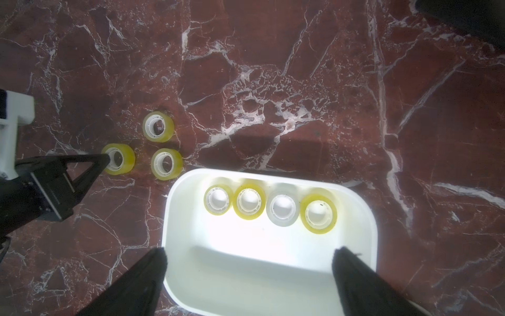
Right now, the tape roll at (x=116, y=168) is 11 inches from the gripper tips.
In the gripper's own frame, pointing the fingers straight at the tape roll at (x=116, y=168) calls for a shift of 8 inches to the left and 2 inches down.
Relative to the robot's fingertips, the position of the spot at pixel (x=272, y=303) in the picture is lower.
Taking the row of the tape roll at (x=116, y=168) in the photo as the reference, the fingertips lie below it.
